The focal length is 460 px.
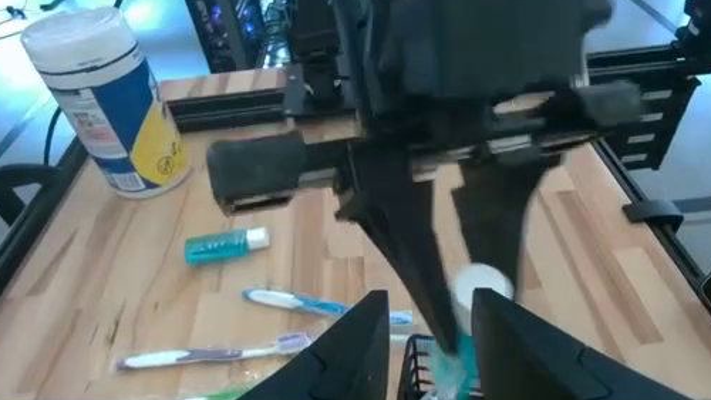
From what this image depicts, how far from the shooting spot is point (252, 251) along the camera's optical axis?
0.53 meters

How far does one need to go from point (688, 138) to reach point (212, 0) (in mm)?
2291

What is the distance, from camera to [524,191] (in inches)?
7.31

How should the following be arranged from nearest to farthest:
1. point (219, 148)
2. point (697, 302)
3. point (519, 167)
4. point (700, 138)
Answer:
point (219, 148) → point (519, 167) → point (697, 302) → point (700, 138)

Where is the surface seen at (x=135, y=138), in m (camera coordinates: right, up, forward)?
(-0.262, 0.073, 0.577)

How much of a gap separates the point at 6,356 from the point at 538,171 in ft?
1.73

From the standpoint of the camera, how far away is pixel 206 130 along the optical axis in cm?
73.6

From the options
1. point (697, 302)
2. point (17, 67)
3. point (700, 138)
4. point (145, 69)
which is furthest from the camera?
point (17, 67)

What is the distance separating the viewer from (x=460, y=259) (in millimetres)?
495

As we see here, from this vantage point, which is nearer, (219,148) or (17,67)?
(219,148)

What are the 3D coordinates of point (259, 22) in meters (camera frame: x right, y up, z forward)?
(-0.507, 0.950, 2.553)

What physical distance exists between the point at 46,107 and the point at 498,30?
3.15m

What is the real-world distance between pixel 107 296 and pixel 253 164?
1.423ft

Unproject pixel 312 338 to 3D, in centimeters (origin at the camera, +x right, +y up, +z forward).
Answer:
(-4.0, -13.1, 43.6)

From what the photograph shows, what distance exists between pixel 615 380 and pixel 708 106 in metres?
2.65

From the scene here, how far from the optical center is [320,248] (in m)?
0.52

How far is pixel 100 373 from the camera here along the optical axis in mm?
438

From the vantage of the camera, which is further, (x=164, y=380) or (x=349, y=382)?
(x=164, y=380)

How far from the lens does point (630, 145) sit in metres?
0.77

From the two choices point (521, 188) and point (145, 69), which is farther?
point (145, 69)

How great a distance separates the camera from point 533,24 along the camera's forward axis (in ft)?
0.43

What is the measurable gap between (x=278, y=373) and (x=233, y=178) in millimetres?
101

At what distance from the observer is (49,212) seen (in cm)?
62.4
